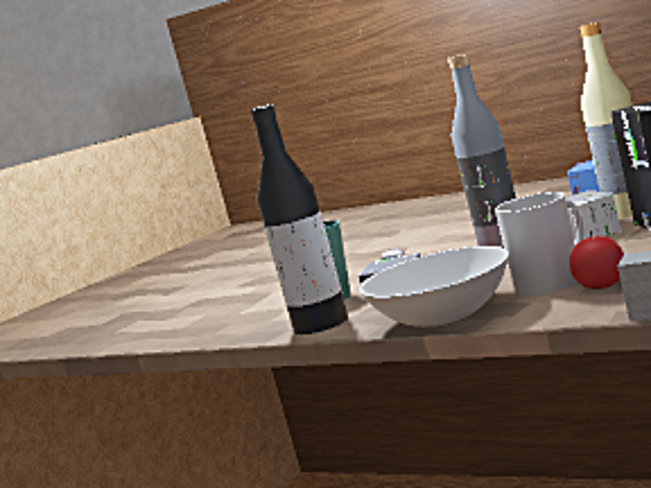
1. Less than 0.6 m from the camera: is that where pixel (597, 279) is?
no
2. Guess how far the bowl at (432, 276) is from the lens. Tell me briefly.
The distance between the lens and the bowl at (432, 276) is 1.30 m.
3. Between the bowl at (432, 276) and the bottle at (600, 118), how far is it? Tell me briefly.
The real-world distance between the bottle at (600, 118) and the bowl at (432, 276) is approximately 0.38 m.
